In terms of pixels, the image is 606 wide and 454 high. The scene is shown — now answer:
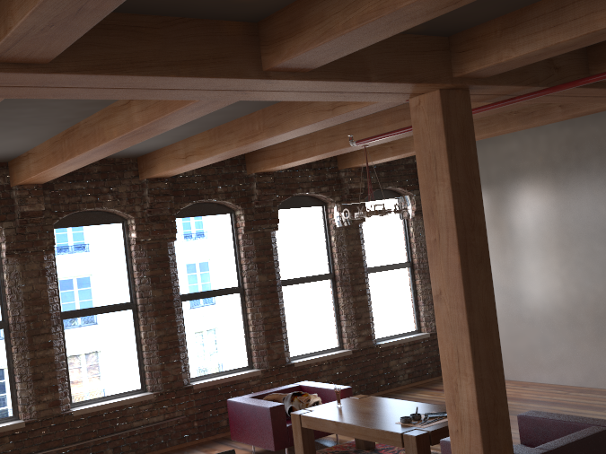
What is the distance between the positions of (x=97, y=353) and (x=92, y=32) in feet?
18.9

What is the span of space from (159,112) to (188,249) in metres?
4.48

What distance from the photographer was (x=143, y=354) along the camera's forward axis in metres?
9.11

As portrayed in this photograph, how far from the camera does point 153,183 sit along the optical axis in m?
8.99

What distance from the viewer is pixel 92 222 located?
8.92 metres

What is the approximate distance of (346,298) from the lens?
1081 centimetres

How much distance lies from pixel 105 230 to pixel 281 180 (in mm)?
2409

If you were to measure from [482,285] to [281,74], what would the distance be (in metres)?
2.04

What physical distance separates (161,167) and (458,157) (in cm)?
420

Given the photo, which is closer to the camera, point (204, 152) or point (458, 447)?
point (458, 447)

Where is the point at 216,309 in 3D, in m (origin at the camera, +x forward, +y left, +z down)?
(9.77, 1.06, 1.01)

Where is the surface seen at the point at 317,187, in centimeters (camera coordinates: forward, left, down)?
(1058, -19, -52)

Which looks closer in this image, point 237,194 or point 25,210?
point 25,210

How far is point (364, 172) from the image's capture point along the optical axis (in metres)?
11.1

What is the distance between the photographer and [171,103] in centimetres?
517

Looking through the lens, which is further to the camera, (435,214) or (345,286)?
(345,286)

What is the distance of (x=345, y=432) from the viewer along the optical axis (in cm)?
709

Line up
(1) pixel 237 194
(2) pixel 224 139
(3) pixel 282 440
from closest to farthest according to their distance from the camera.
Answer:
1. (2) pixel 224 139
2. (3) pixel 282 440
3. (1) pixel 237 194

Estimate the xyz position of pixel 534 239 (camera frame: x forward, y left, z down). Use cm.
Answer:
(1046, -301, 16)

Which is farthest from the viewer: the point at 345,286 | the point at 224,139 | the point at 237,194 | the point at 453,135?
the point at 345,286

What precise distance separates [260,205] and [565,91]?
4.69 meters

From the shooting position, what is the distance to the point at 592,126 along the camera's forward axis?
31.7 feet

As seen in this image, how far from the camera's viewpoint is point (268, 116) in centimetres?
687
